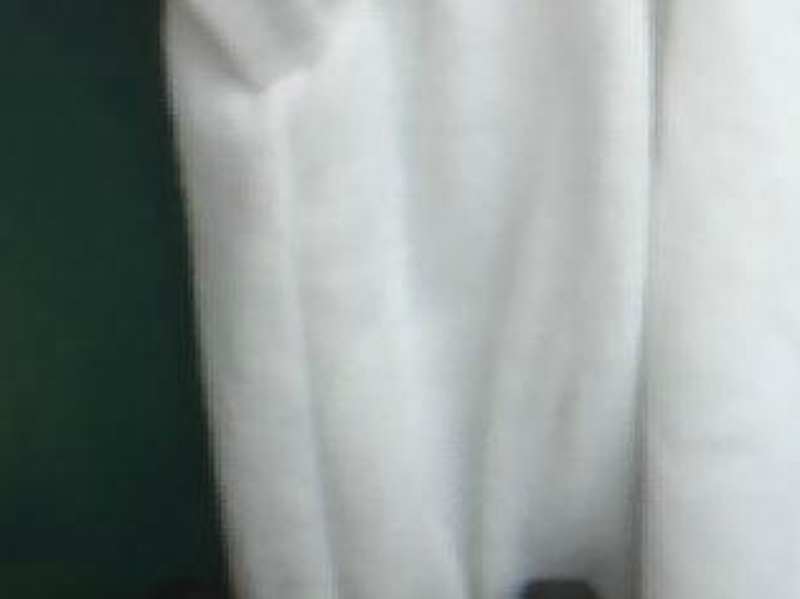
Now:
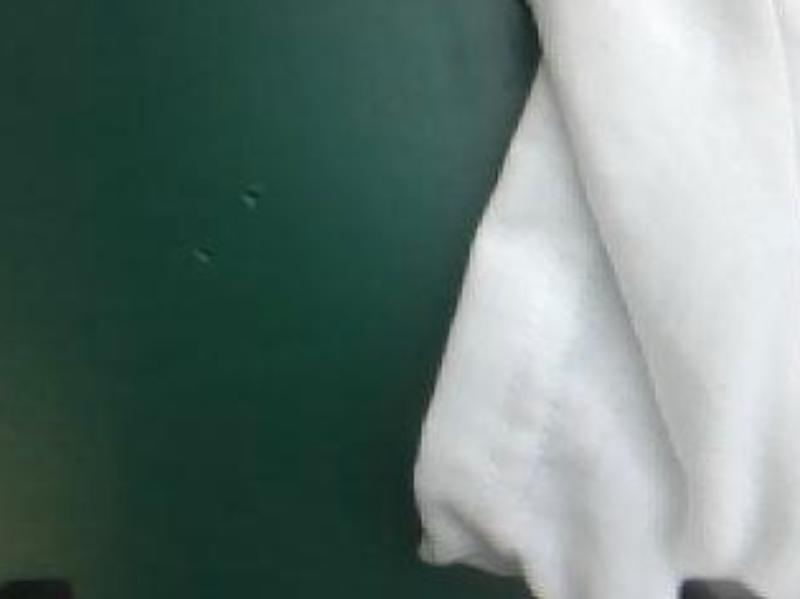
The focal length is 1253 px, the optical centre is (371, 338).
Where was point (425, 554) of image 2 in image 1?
out of view
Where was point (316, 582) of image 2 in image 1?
out of view
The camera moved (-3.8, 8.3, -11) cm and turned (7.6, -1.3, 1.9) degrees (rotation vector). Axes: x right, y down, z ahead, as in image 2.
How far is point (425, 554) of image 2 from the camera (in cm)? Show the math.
Match in image 1: out of view, so can't triangulate
Depth: about 22.5 cm
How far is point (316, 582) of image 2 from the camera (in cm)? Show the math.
Match in image 1: out of view, so can't triangulate
Depth: about 22.6 cm
